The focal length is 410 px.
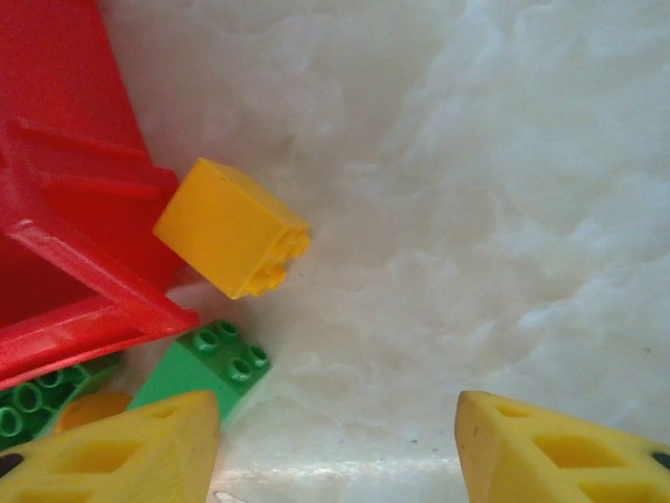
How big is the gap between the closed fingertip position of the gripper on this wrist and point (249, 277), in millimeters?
60

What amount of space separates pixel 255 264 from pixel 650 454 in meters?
0.11

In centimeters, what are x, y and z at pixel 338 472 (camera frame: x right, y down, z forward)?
(0.1, 9.0, 17.0)

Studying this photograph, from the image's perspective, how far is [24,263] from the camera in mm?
181

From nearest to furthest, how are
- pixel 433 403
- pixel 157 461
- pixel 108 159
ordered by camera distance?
1. pixel 157 461
2. pixel 108 159
3. pixel 433 403

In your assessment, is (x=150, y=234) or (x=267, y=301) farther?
(x=267, y=301)

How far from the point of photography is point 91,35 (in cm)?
16.1

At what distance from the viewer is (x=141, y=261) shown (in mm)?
145

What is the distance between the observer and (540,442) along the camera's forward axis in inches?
2.73

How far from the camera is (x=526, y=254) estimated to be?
150mm

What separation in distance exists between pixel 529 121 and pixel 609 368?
0.09 metres

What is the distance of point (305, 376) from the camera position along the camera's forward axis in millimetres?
170

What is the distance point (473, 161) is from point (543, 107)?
0.03 m

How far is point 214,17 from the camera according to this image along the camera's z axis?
0.17m

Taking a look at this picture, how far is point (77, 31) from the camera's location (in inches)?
5.99

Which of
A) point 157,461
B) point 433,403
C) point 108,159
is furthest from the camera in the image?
point 433,403

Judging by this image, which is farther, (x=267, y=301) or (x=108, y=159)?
(x=267, y=301)

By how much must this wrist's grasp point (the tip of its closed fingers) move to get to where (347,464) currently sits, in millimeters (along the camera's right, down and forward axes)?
(4, 51, 76)

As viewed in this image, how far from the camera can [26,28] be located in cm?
12.7

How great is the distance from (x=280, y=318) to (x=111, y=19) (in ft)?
0.48

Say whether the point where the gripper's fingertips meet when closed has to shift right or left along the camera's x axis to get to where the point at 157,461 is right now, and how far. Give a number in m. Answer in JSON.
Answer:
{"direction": "left", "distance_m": 0.028}

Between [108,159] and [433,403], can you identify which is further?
[433,403]

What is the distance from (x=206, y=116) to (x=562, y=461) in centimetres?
16.4

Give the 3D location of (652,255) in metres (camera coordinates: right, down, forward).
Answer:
(0.111, 0.000, 0.142)

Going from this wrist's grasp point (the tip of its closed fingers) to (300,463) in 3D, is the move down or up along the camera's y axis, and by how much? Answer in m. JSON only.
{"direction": "down", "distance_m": 0.052}

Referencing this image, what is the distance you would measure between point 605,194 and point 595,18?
6.0cm

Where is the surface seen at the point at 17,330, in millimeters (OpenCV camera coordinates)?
(-109, 25, 139)
